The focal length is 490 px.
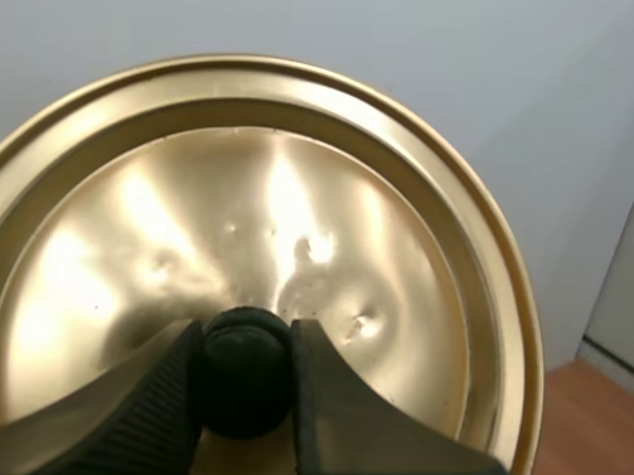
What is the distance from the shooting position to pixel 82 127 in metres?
0.137

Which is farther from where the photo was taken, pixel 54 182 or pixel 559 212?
pixel 559 212

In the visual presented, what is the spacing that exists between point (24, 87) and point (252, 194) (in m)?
0.201

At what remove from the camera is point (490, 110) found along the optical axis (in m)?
0.457

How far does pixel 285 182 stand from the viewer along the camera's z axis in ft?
0.489

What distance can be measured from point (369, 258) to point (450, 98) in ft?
1.052

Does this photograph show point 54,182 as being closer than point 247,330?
No

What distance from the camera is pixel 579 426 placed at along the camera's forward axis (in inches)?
27.42

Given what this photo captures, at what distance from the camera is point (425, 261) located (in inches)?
5.99

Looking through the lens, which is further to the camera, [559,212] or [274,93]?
[559,212]

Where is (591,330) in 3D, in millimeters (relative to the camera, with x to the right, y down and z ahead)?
(440, 149, 802)

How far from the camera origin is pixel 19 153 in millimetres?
134

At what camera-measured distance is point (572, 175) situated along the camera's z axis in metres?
0.578

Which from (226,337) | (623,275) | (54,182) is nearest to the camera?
(226,337)

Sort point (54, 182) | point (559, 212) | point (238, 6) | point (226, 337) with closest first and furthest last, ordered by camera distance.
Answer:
point (226, 337) < point (54, 182) < point (238, 6) < point (559, 212)

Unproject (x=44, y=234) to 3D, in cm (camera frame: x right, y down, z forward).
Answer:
(-7.9, -0.1, 13.9)

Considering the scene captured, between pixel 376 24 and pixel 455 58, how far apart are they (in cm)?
8.8

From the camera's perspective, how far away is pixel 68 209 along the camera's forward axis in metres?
0.141

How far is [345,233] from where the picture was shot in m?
0.150

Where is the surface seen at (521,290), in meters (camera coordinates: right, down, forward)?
(0.060, 0.016, 0.147)

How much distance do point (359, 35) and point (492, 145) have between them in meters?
0.198

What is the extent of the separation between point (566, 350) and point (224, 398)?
2.666 feet

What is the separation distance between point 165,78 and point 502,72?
38.0cm
